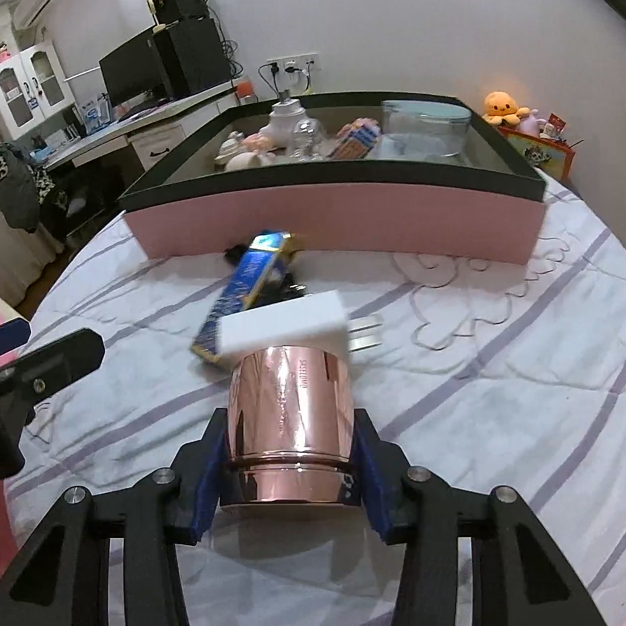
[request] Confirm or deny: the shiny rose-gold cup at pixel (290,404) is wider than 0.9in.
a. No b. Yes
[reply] b
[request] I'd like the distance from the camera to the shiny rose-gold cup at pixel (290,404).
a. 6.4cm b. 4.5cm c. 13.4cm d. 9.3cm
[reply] d
